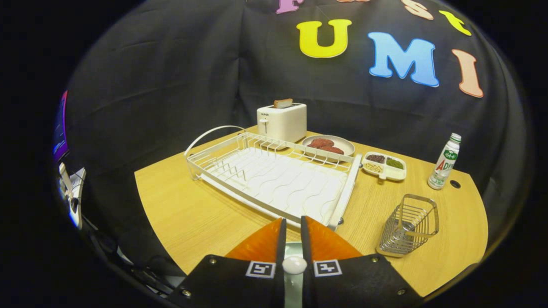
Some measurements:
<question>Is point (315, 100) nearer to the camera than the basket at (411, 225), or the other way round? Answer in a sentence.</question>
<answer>In the depth comparison of the basket at (411, 225) and point (315, 100), the closer one is the basket at (411, 225).</answer>
